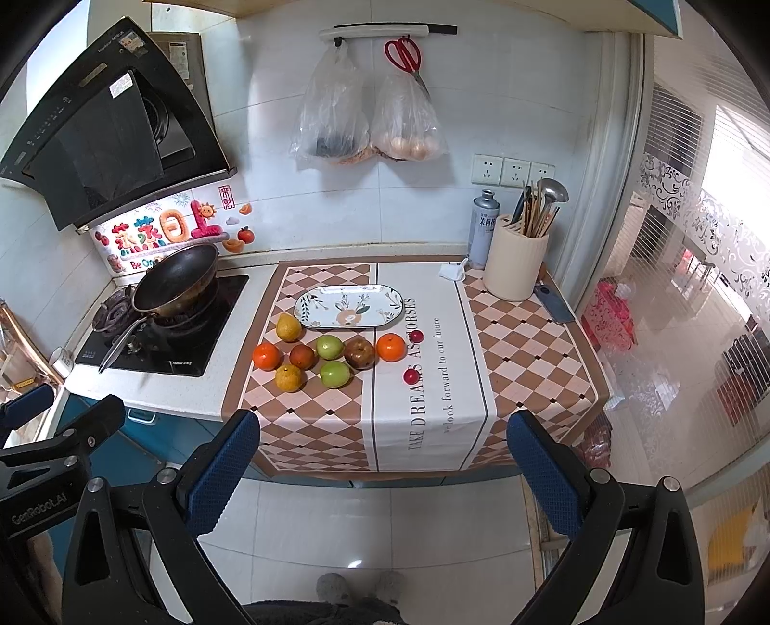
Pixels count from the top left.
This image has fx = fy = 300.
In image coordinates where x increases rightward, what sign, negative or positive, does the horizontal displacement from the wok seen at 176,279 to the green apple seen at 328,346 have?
positive
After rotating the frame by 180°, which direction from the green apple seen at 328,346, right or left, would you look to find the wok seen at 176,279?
right
